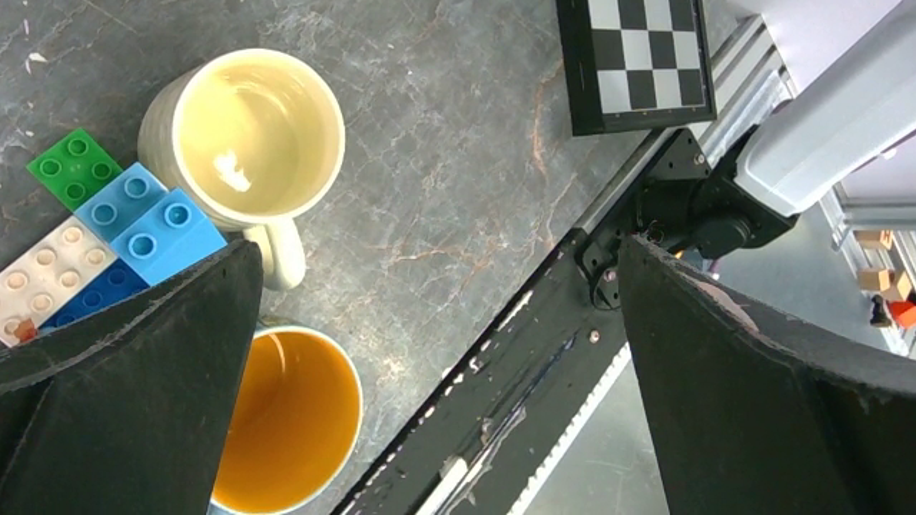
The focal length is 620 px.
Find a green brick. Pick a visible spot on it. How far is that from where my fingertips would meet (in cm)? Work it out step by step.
Where the fingertips would meet: pixel (436, 251), depth ≈ 14.9 cm
Green brick: pixel (75, 168), depth ≈ 31.0 cm
Ahead = object depth − fingertip depth = 31.0 − 14.9 = 16.1 cm
Right of the fingertips ≈ -18.5 cm
Down from the fingertips ≈ -2.1 cm
Straight-line distance = √(ahead² + right² + down²) = √(16.1² + (-18.5)² + (-2.1)²) = 24.6 cm
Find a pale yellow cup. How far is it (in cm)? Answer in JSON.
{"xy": [244, 132], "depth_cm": 39.0}
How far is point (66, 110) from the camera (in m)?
0.344
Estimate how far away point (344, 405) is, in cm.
30.9
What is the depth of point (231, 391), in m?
0.127
